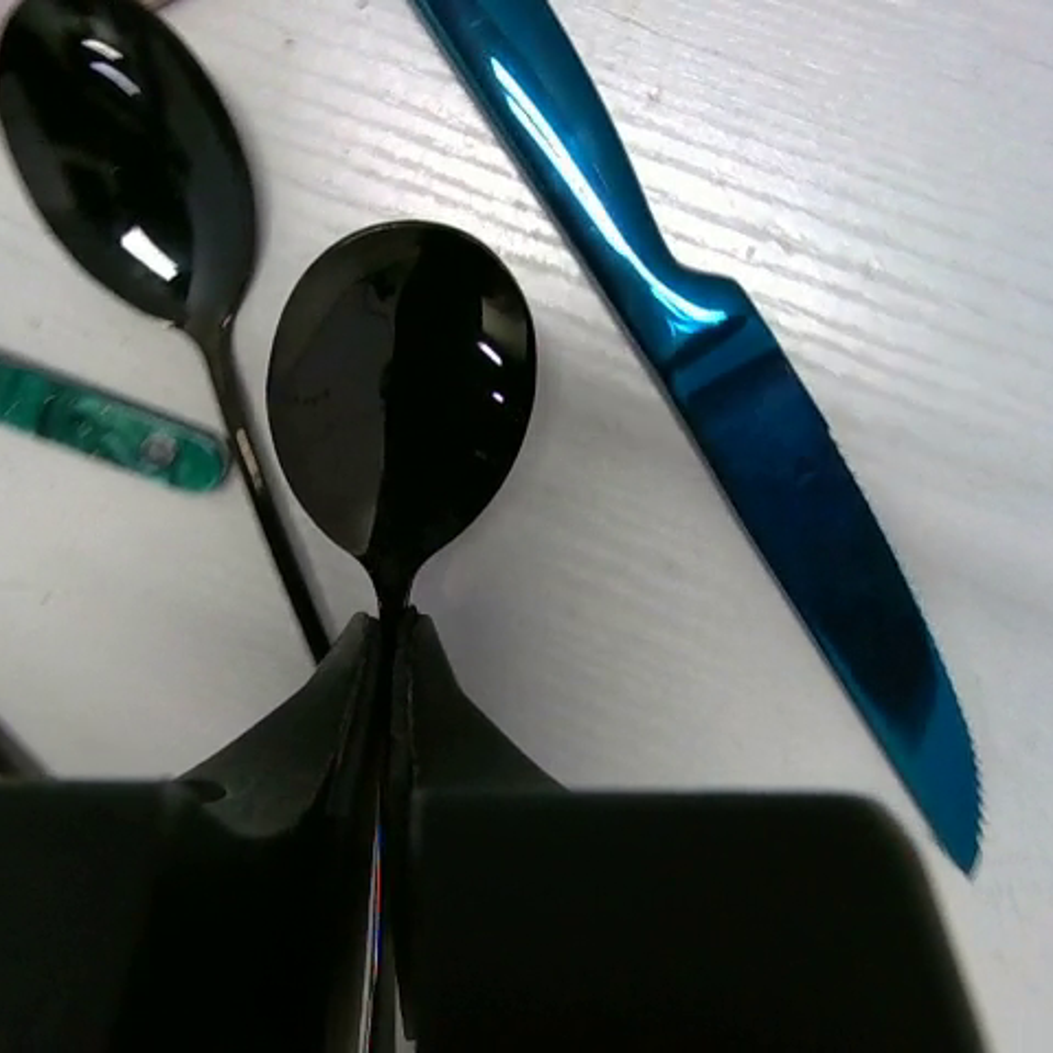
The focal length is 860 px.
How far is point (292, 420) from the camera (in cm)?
13.4
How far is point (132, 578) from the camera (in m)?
0.17
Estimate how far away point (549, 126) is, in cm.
13.8
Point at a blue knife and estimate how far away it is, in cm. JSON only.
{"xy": [705, 341], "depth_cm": 14.2}
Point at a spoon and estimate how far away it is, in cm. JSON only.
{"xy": [115, 121], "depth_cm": 13.5}
